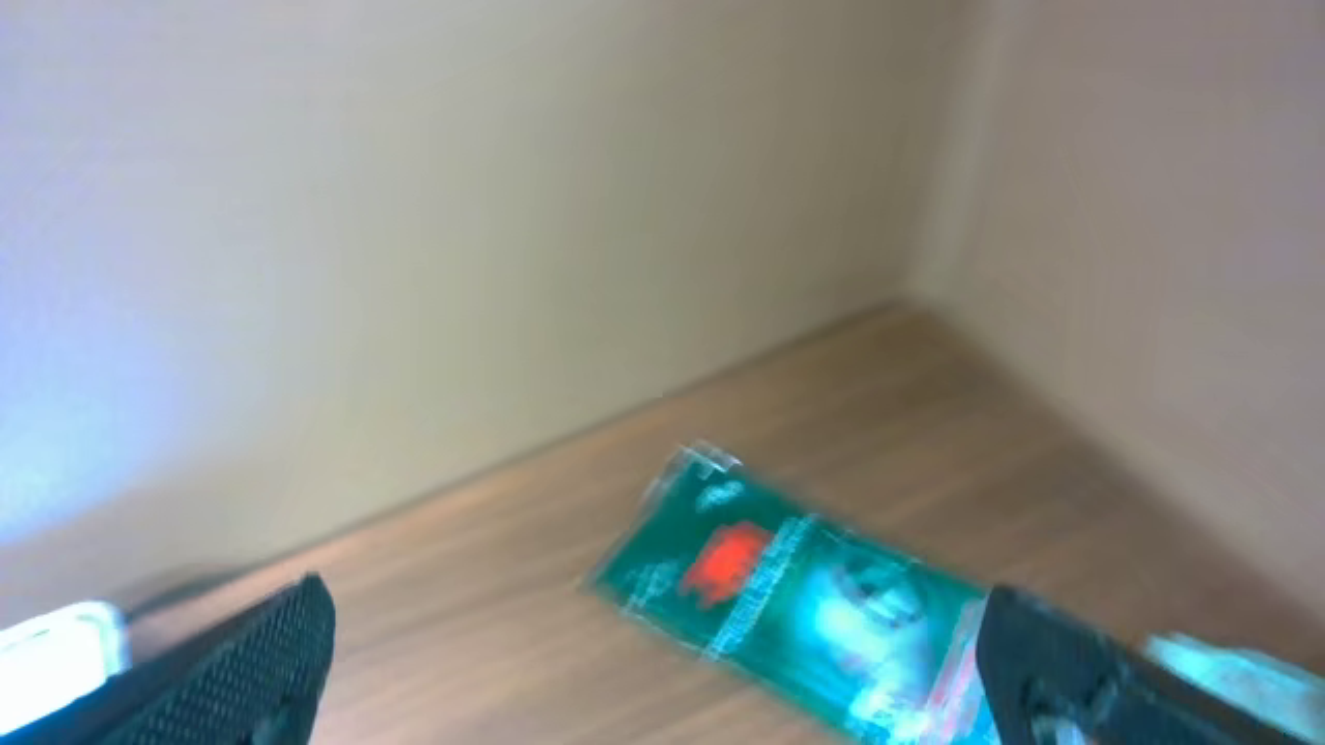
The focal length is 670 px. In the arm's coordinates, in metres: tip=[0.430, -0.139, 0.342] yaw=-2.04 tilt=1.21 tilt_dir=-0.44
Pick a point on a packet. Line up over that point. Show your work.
Packet: at (798, 590)
Going straight down, the gripper lands: below the image
Offset right in the image: about 0.072 m
Offset up in the image: about 0.176 m
Image right, in the arm's axes = (cos(yaw), sin(yaw)) = (cos(-2.04), sin(-2.04)) = (-0.452, -0.892)
Image up, in the arm's axes = (-sin(yaw), cos(yaw)) = (0.892, -0.452)
Move = offset right * image right + offset up * image up = 0.072 * (-0.452, -0.892) + 0.176 * (0.892, -0.452) = (0.124, -0.144) m
Goal = tip + move = (0.430, -0.139) + (0.124, -0.144) = (0.554, -0.283) m
Length of the move = sqrt(0.124^2 + (-0.144)^2) = 0.190 m
Lined up before moving (within 0.02 m)? 0.190 >= 0.02, so no
